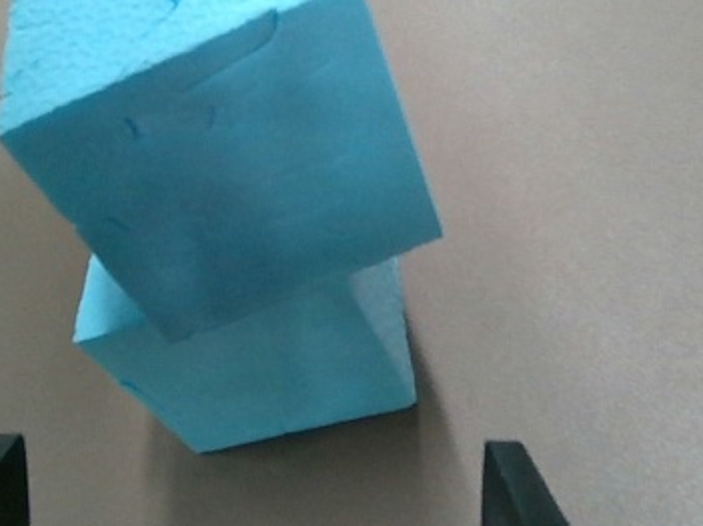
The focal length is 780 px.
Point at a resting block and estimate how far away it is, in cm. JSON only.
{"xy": [199, 107], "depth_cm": 11.8}
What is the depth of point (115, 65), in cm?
11.5
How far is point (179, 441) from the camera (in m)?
0.21
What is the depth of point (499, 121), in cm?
25.0
